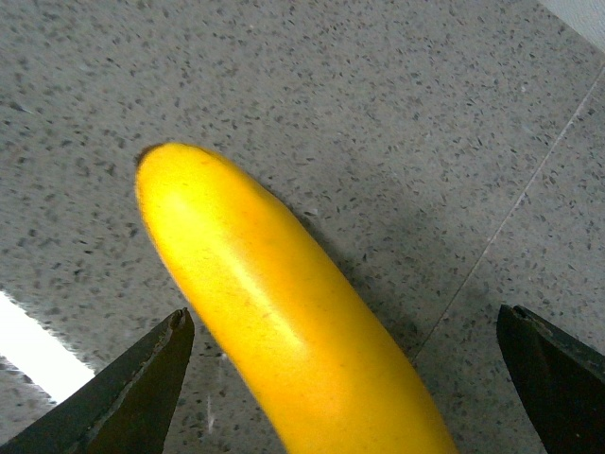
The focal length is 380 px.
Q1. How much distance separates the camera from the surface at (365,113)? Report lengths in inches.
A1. 5.8 in

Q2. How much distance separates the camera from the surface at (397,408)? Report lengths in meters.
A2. 0.081 m

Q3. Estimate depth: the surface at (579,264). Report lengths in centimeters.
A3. 14.3 cm

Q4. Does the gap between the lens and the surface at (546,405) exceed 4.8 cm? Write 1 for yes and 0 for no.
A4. 1

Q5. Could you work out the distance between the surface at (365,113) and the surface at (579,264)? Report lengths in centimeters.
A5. 10.0 cm

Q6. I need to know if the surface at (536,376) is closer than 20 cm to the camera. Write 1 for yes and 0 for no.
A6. 1

